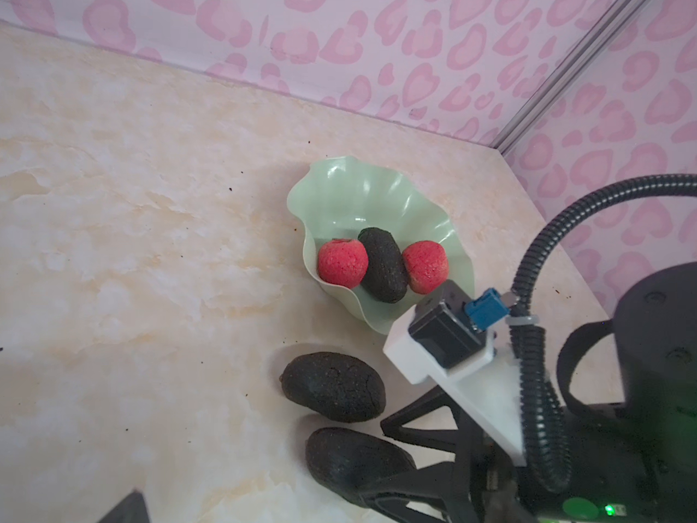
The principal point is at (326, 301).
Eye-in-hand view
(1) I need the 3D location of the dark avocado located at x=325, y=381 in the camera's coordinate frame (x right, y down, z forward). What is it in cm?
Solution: (0.8, 5.8, 29.5)
